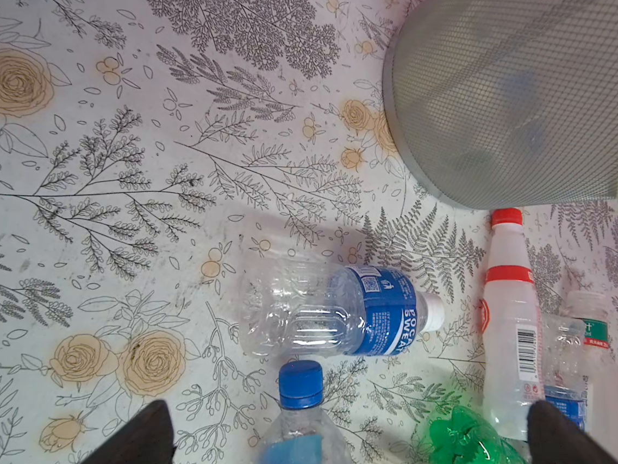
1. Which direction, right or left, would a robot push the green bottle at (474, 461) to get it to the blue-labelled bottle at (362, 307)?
Left.
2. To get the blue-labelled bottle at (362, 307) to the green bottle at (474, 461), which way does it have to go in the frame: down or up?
Down.
